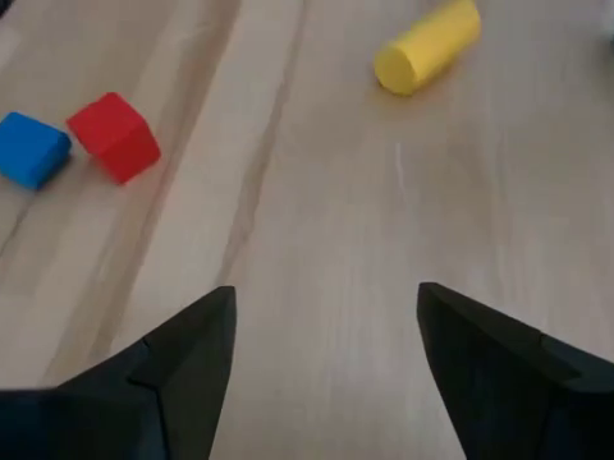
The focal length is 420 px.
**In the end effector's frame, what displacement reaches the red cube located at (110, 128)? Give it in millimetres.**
left: 96 / up: 33 / forward: 111

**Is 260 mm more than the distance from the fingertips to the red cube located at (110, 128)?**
yes

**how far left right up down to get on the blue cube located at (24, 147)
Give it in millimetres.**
left: 143 / up: 23

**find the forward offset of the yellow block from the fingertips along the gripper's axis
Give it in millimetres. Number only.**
152

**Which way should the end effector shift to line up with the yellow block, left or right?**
right

